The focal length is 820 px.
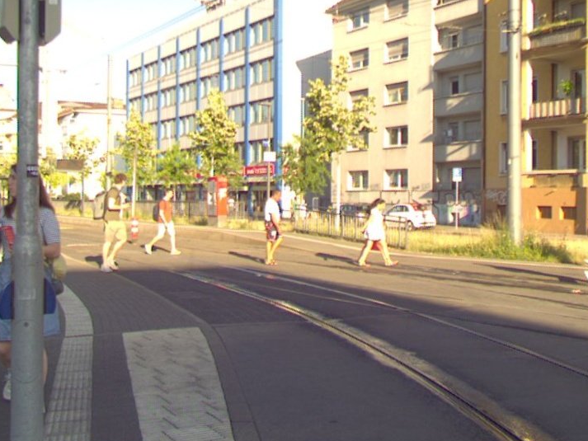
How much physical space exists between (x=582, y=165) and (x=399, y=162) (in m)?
13.9

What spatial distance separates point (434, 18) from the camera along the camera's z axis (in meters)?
50.9

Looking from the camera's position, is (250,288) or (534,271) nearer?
(250,288)

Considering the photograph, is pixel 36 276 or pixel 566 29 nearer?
pixel 36 276

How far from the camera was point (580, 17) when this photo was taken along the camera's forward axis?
41778 mm

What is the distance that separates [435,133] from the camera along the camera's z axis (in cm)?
5115

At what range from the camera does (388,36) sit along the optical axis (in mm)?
54389

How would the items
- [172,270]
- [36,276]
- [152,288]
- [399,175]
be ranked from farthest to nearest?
[399,175]
[172,270]
[152,288]
[36,276]

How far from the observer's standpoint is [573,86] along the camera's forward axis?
3926 centimetres

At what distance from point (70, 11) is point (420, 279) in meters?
11.7

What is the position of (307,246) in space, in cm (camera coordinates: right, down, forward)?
(34, 71, 2359)

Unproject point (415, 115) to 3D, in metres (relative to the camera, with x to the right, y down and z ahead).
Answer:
(7.54, -6.45, 52.25)

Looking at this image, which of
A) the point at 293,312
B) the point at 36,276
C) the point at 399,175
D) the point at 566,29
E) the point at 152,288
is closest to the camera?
the point at 36,276

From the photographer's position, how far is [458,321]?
991cm

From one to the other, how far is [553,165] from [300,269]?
97.1 ft

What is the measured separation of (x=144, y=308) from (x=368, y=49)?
48.2 meters

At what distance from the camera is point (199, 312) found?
992cm

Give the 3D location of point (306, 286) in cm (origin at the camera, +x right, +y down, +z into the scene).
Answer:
(18, 104, 1348)

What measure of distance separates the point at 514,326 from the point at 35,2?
273 inches

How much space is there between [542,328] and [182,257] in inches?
488

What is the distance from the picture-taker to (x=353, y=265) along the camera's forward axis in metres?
17.9

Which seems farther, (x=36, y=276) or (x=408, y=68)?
(x=408, y=68)

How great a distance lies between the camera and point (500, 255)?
69.9 feet
